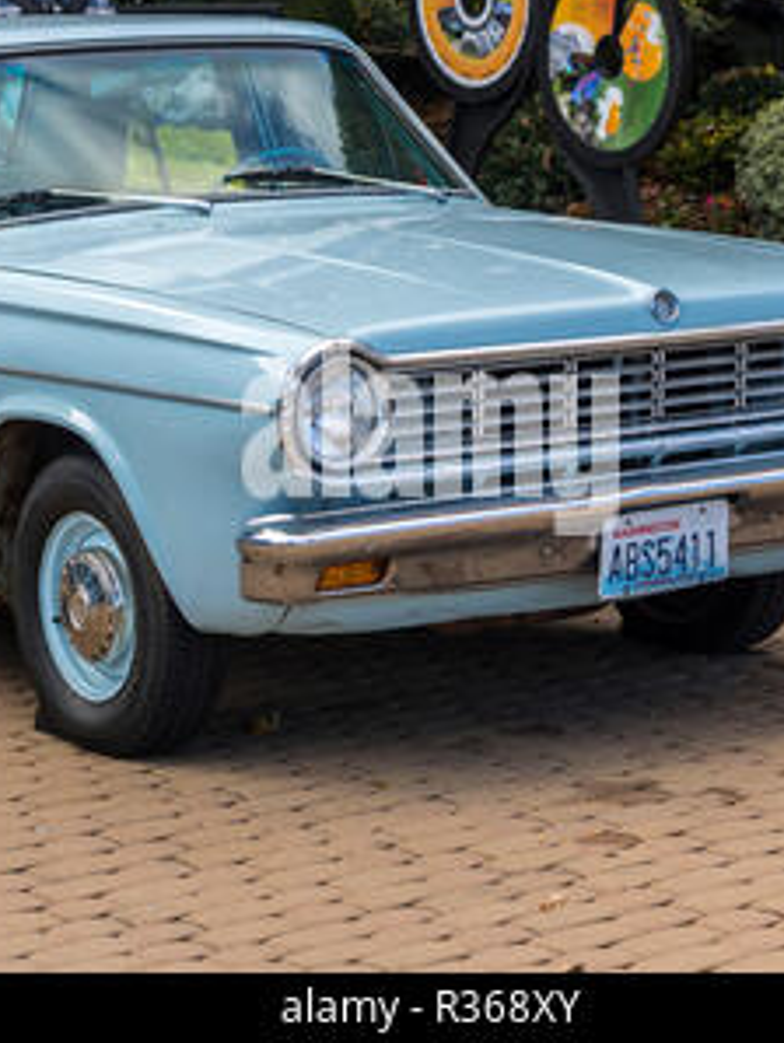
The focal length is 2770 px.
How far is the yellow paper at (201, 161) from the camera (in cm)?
752.3
